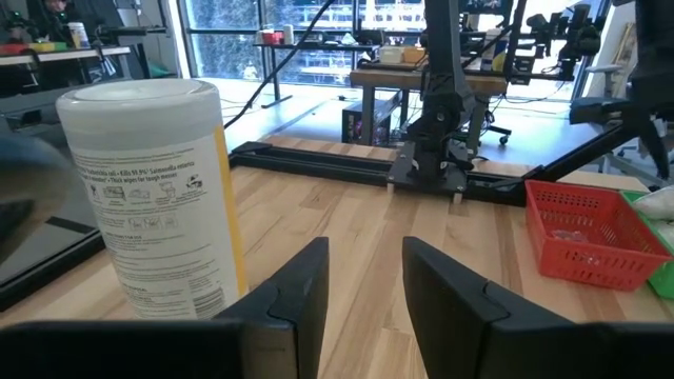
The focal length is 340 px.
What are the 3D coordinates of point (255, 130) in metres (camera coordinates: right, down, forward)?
(-0.853, -0.638, 3.472)

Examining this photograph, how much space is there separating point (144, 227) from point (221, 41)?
5.340 m

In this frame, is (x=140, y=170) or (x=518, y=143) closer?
(x=140, y=170)

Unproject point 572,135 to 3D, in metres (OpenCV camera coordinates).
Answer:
(2.164, -0.533, 3.133)

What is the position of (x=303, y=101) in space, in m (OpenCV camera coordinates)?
(-0.454, -1.172, 4.387)

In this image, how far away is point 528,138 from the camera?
323.7 cm

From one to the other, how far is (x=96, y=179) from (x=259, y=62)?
500.3 centimetres

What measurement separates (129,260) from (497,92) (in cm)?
174.9

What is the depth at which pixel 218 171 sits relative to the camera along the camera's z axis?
0.261 metres

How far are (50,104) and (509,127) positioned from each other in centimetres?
433.5

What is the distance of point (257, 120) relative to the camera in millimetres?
3735

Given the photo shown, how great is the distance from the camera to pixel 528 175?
1.675 ft

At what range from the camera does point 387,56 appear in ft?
6.632

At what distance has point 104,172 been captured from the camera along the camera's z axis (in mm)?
222

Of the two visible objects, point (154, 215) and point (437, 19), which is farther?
point (437, 19)

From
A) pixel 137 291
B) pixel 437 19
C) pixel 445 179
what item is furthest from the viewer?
pixel 445 179

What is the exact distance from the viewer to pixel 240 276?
1.041 feet

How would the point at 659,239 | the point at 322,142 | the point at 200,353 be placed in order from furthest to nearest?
the point at 322,142, the point at 659,239, the point at 200,353

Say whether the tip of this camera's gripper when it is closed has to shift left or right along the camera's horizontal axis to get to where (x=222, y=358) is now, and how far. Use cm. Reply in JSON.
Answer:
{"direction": "left", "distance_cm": 2.2}

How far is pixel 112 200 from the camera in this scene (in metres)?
0.231

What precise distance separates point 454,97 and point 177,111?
15.11 inches

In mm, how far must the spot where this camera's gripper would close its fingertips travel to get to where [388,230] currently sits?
365

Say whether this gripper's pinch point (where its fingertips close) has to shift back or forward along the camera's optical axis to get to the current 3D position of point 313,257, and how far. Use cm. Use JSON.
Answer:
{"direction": "back", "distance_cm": 2.2}

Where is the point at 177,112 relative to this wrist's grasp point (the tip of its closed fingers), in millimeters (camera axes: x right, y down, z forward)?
(-116, -72, 114)

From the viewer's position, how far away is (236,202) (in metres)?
0.536

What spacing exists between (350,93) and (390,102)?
78.08 inches

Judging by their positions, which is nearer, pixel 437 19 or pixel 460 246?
pixel 460 246
